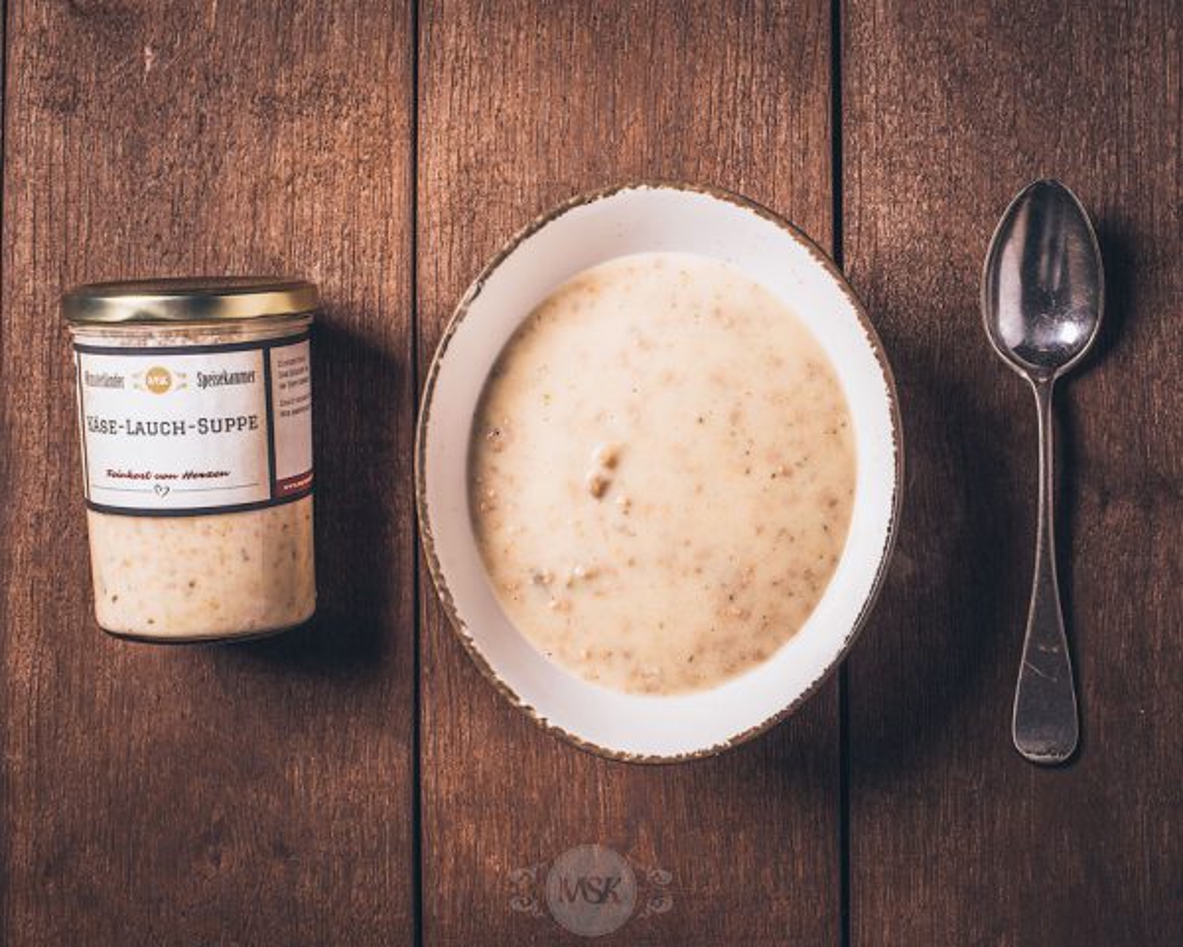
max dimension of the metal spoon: 20.3 centimetres
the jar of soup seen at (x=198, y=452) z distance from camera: 59.3 centimetres
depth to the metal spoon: 64.1 centimetres
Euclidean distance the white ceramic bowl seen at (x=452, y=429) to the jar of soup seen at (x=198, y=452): 8.7 centimetres
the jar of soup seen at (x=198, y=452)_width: 7.3 centimetres
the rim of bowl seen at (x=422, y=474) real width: 16.2 centimetres
